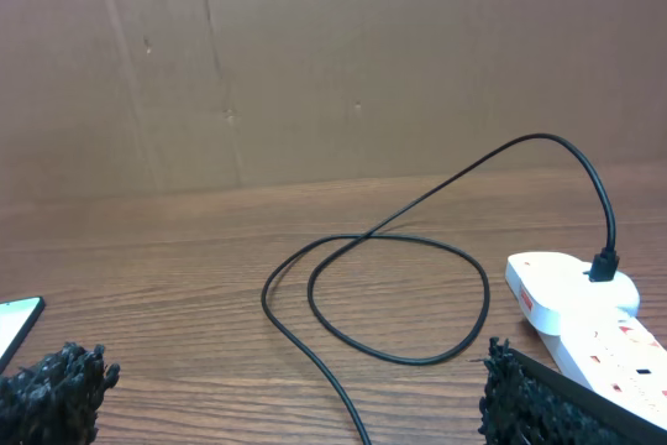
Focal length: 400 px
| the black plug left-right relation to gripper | right |
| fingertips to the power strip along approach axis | 132 millimeters |
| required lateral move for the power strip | right |
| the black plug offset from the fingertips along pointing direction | 165 millimeters |
